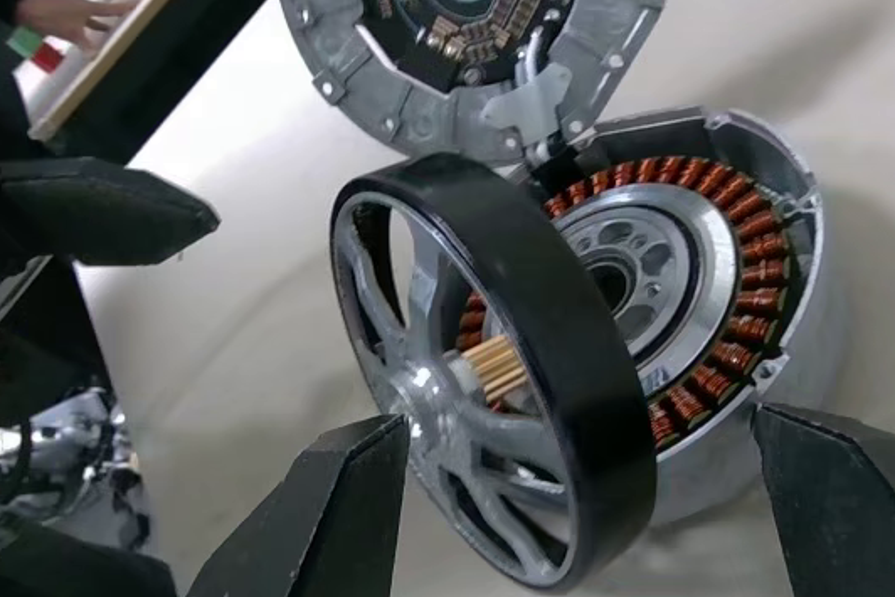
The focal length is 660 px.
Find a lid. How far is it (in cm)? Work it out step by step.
Location: (470, 56)
Edge pixels: (305, 60), (631, 60)
Size in pixels = 631 − 305 = 326 px
Physical size ≈ 8.0 cm
Depth = focal length × physical size ÷ size in pixels = 660 × 8.0 ÷ 326 = 16.2 cm
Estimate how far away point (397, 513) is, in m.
0.098
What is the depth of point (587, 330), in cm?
8.8
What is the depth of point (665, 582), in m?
0.134
